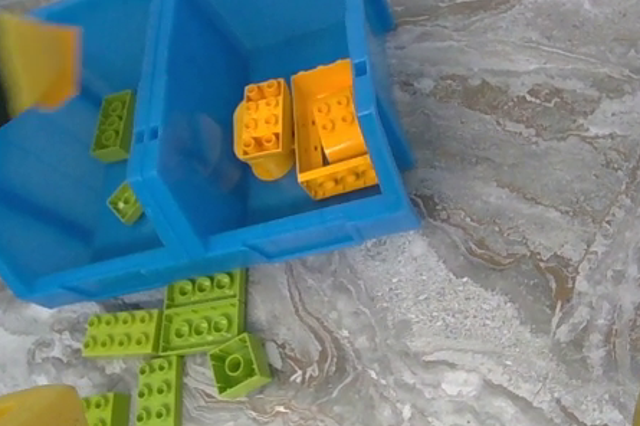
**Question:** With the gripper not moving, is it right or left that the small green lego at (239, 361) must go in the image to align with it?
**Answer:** right

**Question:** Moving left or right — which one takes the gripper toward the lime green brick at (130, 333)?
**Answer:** left

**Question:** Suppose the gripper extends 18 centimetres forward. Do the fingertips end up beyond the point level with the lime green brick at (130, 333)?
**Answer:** no

